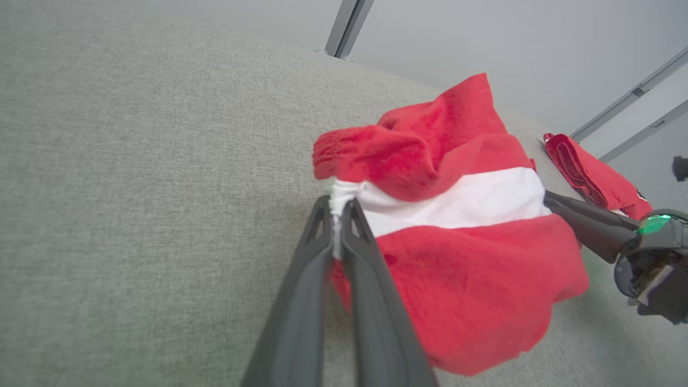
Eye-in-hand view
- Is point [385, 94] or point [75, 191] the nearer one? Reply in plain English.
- Point [75, 191] is closer to the camera.
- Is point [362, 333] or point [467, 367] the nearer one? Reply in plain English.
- Point [362, 333] is closer to the camera.
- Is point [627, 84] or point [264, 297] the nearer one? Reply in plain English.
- Point [264, 297] is closer to the camera.
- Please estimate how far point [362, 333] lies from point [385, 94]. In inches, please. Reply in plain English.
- ~11.0 inches
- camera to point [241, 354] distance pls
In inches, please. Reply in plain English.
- Close to 4.4 inches.
